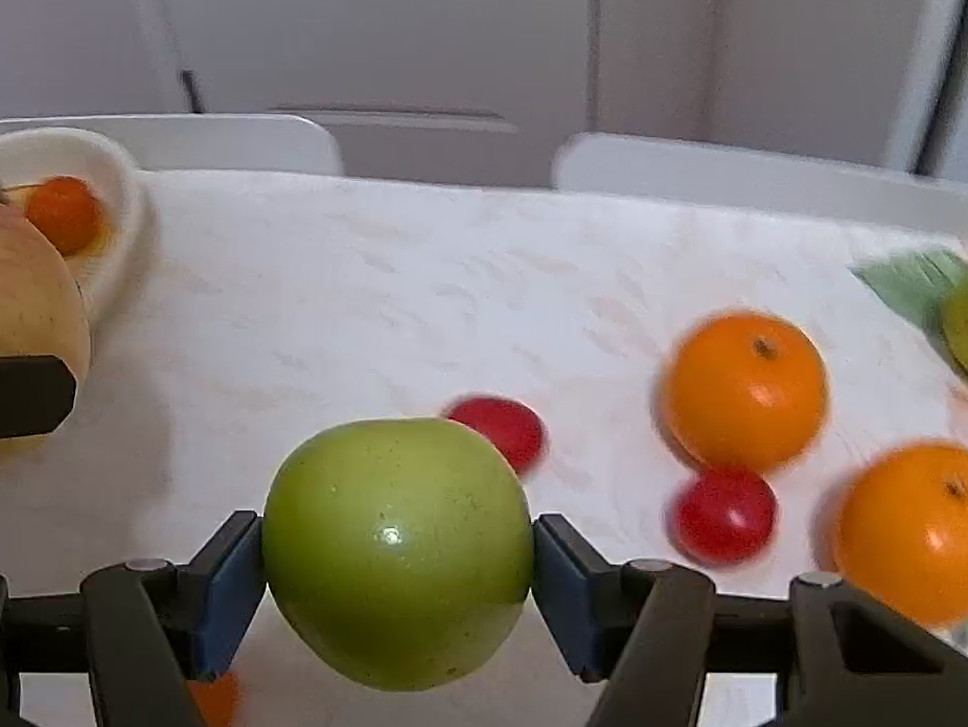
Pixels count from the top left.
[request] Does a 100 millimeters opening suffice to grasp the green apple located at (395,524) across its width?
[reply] Yes.
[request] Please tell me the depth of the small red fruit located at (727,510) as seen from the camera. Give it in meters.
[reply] 0.217 meters.
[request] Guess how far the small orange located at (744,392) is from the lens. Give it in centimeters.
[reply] 22.7 centimeters.
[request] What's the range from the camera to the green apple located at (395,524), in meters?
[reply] 0.120 meters.
